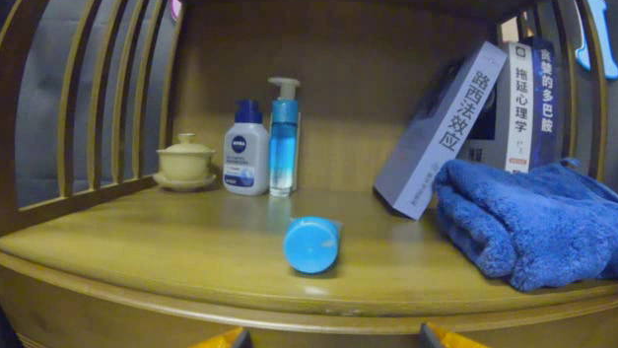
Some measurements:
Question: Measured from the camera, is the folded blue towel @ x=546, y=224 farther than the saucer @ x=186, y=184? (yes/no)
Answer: no

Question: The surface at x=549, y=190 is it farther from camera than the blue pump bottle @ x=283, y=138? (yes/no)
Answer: no

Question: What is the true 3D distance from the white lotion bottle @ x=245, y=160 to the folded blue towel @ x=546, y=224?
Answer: approx. 35.2cm

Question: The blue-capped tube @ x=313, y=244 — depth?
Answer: approx. 17.9cm

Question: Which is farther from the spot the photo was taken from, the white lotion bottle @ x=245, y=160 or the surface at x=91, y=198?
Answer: the white lotion bottle @ x=245, y=160

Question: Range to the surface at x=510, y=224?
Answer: approx. 16.6cm

